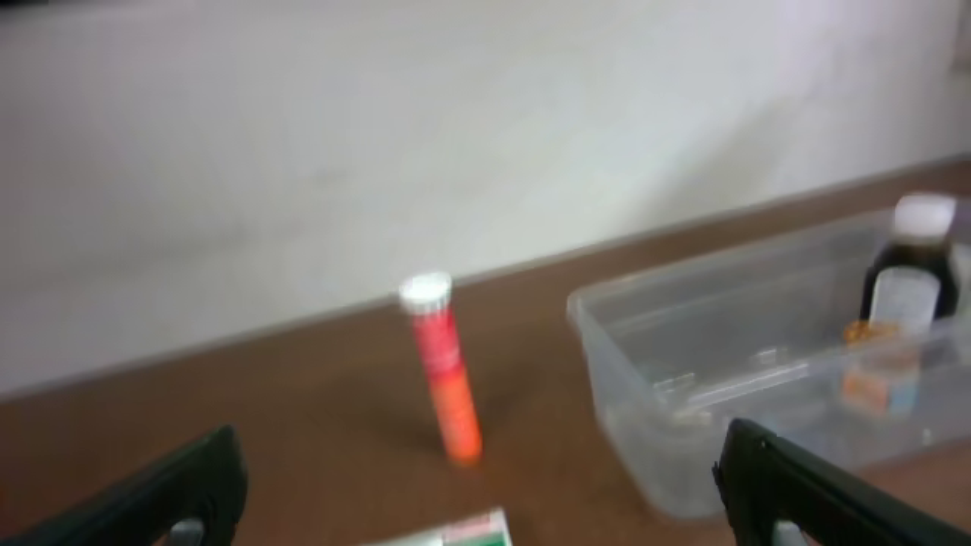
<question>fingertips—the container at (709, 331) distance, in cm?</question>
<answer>33.3 cm</answer>
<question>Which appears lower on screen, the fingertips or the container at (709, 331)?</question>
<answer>The fingertips</answer>
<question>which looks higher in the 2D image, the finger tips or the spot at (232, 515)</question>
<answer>The finger tips</answer>
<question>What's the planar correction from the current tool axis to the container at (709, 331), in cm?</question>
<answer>Right by 17.2 cm and down by 13.5 cm</answer>
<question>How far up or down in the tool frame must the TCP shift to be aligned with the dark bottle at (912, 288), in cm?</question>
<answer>Down by 9.3 cm</answer>
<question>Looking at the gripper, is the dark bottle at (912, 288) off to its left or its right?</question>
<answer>Right</answer>
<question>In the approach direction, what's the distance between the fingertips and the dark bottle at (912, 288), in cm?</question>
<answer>24.2 cm</answer>
